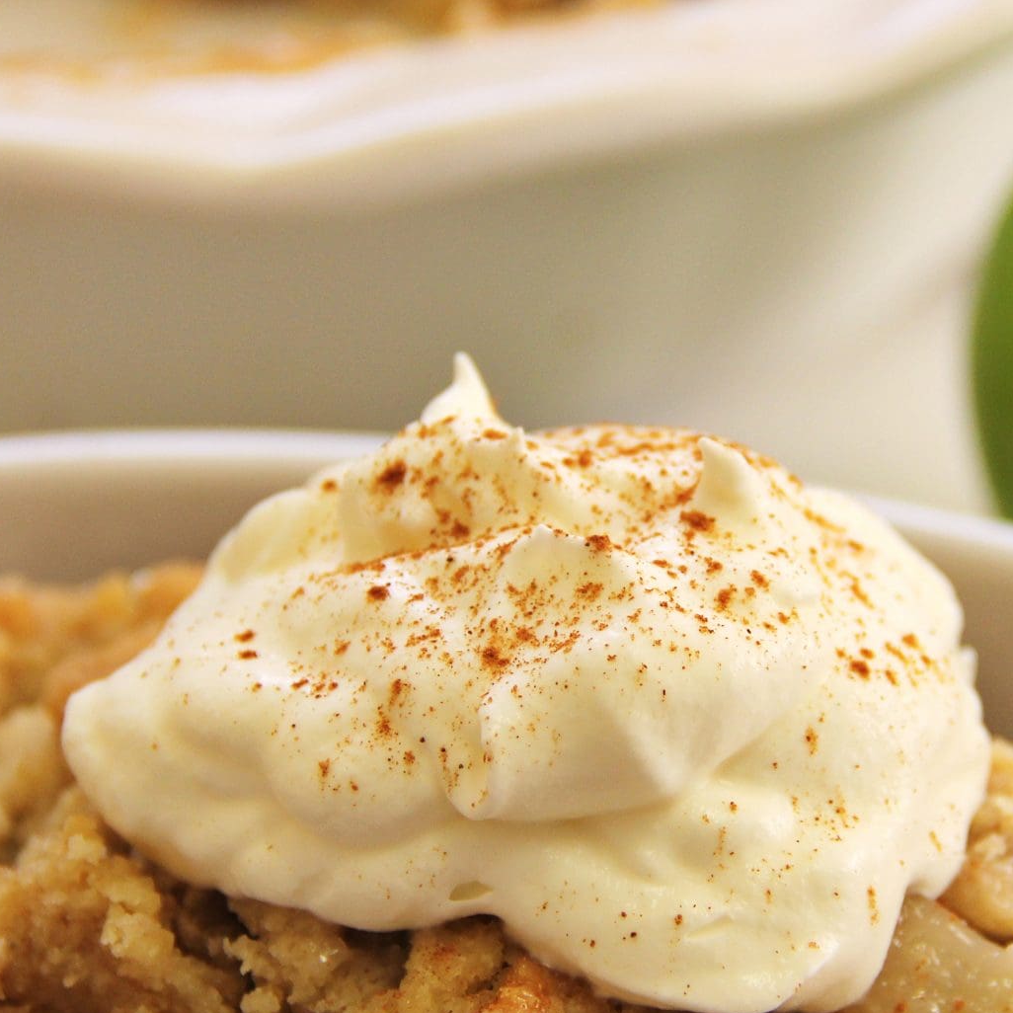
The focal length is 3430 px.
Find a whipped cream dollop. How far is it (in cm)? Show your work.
Pixel: (562, 707)
Endpoints: (80, 691), (980, 746)
Size in the image = √((980 - 80)² + (746 - 691)²) = 902 px
Real size ≈ 5.6 cm
Depth = focal length · real size / size in the image = 3430 · 5.6 / 902 = 21.3 cm
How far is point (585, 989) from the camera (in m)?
0.210
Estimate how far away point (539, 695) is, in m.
0.209
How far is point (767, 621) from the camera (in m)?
0.214
